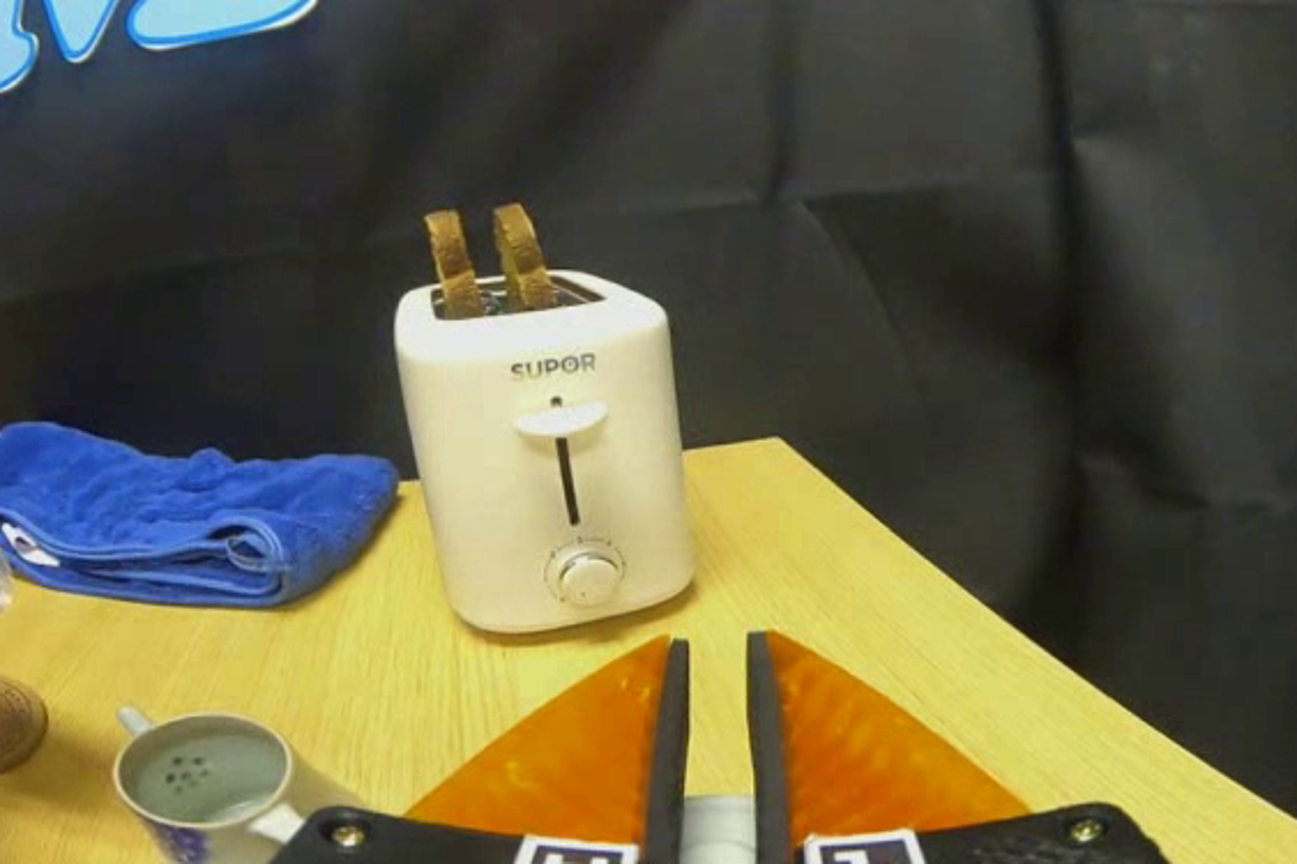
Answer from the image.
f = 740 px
(1) The white toaster is fixed in place; which horizontal direction should the blue towel @ <125, 524> be shifted to reach it?
Solution: right
(2) Assess: is the white toaster too wide for a finger spread of 10 inches?
Solution: no
(3) Judging by the image, which way, down or up, should the blue towel @ <125, 524> go to reach the white toaster?
Solution: up
